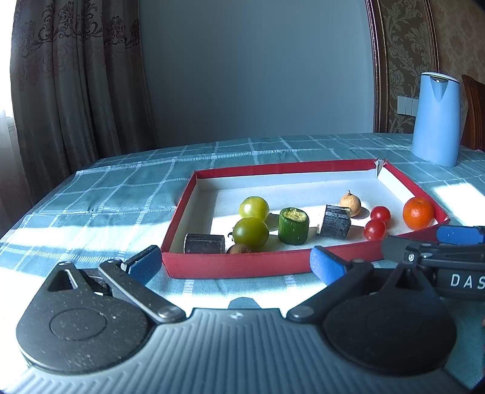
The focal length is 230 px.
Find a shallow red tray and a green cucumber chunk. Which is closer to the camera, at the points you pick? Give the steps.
Shallow red tray: pixel (242, 266), depth ≈ 18.2 cm
Green cucumber chunk: pixel (293, 226), depth ≈ 22.1 cm
Compare the depths: 18.2 < 22.1
Answer: shallow red tray
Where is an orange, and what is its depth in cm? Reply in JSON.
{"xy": [418, 212], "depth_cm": 20.1}
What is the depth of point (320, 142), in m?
0.56
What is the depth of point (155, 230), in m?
0.27
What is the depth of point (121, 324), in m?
0.05
